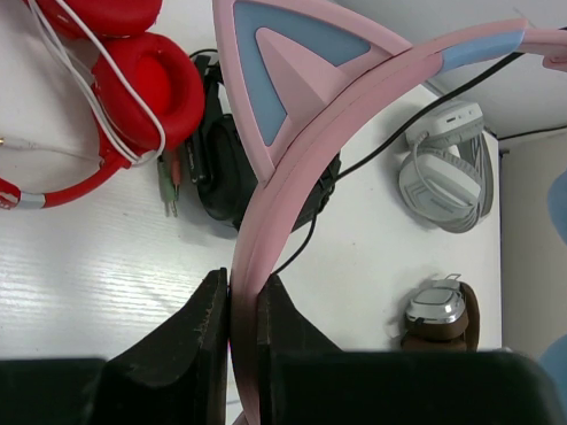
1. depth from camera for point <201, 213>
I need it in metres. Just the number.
0.398
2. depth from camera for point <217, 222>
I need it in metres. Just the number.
0.409
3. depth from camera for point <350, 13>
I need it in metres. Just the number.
0.117
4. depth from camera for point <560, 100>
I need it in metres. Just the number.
0.863
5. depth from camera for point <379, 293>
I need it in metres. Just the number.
0.574
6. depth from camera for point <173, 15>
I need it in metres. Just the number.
0.398
